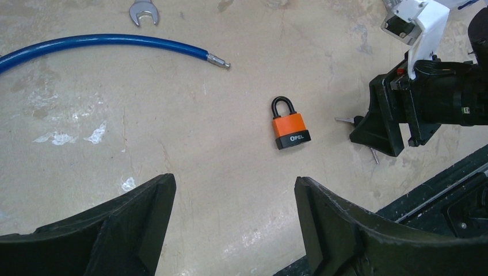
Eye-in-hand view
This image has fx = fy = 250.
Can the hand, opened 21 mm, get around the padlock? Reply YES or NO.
NO.
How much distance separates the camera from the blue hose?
Approximately 282 mm.
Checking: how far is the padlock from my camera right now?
Approximately 331 mm.
